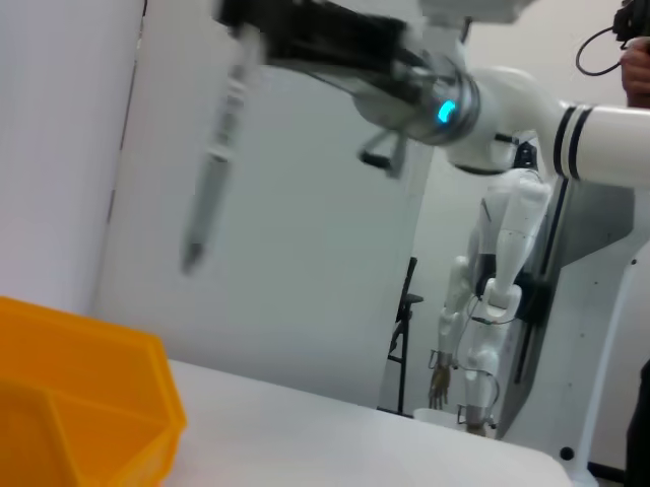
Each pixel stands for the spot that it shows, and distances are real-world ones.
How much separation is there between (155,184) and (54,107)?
0.190m

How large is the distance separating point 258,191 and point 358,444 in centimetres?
34.3

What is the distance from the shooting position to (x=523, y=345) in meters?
1.981

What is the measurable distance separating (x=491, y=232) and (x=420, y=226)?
2.174 feet

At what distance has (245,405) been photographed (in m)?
0.695

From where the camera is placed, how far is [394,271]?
0.799m

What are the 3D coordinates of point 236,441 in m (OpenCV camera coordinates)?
(-0.079, 0.189, 0.599)

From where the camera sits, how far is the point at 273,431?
0.637 meters

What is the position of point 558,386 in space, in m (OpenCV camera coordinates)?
(0.752, 0.440, 1.957)

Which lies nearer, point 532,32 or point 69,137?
point 69,137

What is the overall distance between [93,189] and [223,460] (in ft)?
1.297

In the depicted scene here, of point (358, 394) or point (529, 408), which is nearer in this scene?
point (358, 394)

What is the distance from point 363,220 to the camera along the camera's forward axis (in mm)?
795

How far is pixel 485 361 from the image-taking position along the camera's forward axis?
181.1cm

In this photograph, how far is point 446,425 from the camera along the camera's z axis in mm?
2258

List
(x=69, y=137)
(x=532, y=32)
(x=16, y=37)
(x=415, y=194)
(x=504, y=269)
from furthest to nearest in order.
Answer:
(x=532, y=32) > (x=504, y=269) > (x=415, y=194) > (x=69, y=137) > (x=16, y=37)

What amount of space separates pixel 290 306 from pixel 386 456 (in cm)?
24.9

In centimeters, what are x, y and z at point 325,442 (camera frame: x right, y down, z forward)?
(0.8, 20.2, 63.6)

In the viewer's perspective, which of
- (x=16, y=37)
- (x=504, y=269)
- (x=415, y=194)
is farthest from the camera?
(x=504, y=269)

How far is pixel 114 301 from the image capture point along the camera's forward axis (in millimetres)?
841

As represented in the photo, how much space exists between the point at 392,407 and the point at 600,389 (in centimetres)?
99.9

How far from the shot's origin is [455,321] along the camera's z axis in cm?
235.3

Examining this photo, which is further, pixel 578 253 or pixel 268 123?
pixel 578 253
